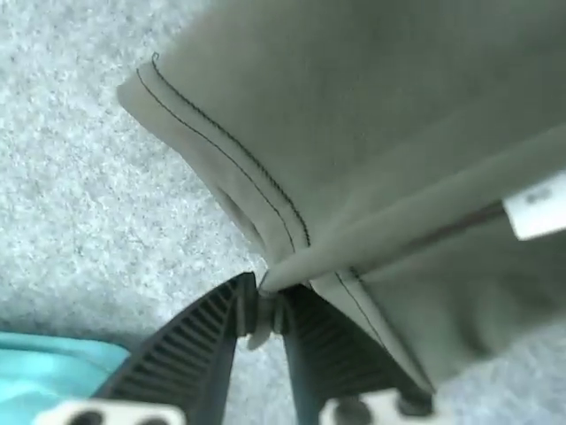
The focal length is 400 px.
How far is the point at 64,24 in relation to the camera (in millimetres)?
175

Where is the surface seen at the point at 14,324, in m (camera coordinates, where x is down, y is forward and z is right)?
(0.060, 0.216, -0.144)

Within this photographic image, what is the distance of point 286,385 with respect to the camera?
7.14 inches

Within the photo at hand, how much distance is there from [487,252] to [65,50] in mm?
192

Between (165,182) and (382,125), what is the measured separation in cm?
9.6

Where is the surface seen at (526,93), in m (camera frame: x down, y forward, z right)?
(-0.038, 0.127, 0.077)

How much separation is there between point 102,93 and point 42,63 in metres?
0.034

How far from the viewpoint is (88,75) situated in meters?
0.177

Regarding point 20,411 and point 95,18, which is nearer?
point 20,411

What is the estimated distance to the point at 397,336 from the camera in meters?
0.151

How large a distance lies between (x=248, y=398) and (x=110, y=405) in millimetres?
126

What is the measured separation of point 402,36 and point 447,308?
0.313 feet

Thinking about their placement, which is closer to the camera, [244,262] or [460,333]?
[460,333]

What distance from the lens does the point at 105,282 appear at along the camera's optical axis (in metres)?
0.196

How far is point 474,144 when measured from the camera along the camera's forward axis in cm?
13.1

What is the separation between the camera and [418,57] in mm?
131

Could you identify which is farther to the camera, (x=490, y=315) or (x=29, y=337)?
(x=29, y=337)

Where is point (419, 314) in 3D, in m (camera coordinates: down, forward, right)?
(0.037, 0.148, 0.051)

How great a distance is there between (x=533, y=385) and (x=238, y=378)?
12.3 centimetres

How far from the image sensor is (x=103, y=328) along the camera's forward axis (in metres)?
0.202

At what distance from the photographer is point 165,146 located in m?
0.173
